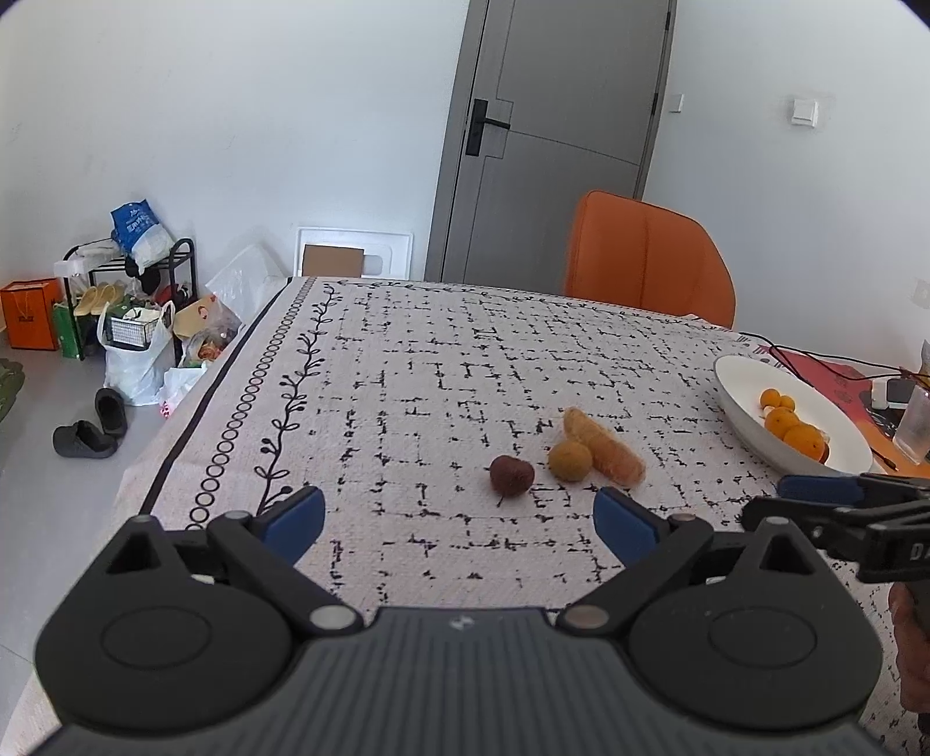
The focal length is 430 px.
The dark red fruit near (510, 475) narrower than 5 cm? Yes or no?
yes
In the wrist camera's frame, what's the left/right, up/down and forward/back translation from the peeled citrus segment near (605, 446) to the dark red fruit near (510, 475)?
left 6.2 cm, then down 1.2 cm, then back 2.1 cm
